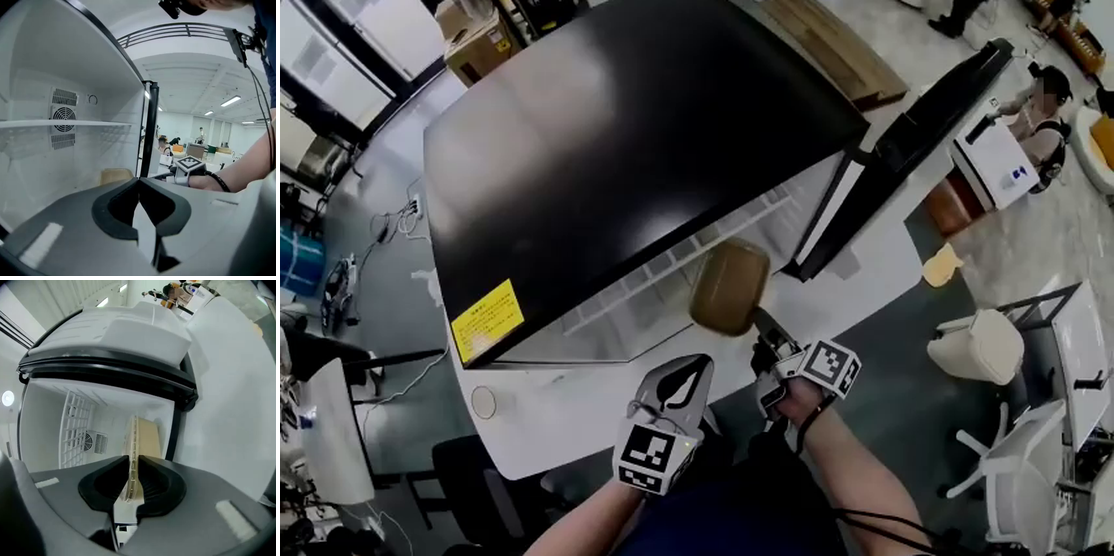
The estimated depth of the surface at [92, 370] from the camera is 0.113 m.
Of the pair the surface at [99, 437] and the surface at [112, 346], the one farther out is the surface at [99, 437].
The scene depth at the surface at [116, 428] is 0.348 m.
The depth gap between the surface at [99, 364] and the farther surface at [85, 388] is 0.050 m.
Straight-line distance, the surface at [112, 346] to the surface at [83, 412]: 0.251 m.
